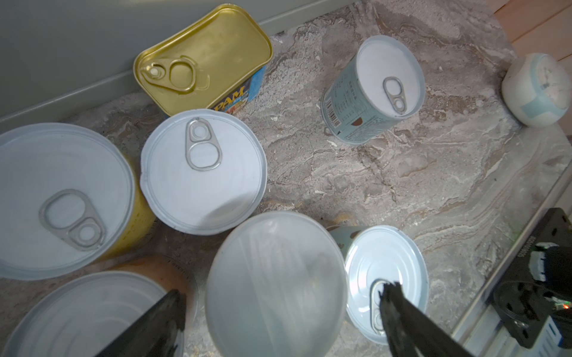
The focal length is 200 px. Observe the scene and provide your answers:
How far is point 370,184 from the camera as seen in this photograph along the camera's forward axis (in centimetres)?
22.8

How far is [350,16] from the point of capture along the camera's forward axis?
0.859 ft

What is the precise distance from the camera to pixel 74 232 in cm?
10.4

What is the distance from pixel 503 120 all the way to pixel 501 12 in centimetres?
26.3

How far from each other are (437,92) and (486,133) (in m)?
0.099

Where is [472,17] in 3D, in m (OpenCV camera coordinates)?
(0.320, -0.260, 0.334)

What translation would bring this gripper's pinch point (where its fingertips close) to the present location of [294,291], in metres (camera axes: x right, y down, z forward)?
(0.008, 0.000, 0.007)

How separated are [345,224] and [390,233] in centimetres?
6.1

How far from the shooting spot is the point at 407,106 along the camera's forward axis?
0.180 m

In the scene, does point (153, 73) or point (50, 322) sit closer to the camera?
point (50, 322)

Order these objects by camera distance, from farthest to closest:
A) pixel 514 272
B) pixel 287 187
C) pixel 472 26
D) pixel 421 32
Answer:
pixel 472 26 → pixel 421 32 → pixel 514 272 → pixel 287 187

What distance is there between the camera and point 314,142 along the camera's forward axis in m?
0.218

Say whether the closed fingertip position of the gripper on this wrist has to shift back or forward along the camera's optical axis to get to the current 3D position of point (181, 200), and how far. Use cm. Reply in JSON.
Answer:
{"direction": "forward", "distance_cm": 2.5}

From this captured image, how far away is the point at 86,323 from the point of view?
98mm

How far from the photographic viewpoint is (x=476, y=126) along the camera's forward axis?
291 millimetres

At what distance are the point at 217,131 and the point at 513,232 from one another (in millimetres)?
403

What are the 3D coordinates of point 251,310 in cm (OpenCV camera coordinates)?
(-1.3, 5.5, 9.4)

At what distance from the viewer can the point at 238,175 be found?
13.1cm

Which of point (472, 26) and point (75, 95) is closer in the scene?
point (75, 95)

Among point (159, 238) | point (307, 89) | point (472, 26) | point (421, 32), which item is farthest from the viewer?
point (472, 26)

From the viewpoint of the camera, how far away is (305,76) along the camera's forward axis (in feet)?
0.748

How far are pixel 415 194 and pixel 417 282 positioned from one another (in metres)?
0.124

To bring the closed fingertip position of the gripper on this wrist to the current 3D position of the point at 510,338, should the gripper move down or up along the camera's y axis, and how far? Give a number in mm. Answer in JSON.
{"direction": "down", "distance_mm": 126}

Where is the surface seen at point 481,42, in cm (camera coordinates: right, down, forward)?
(33.1, -21.8, 32.9)

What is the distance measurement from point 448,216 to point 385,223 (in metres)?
0.097

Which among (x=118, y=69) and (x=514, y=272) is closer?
(x=118, y=69)

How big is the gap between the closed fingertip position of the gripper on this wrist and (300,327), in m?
0.019
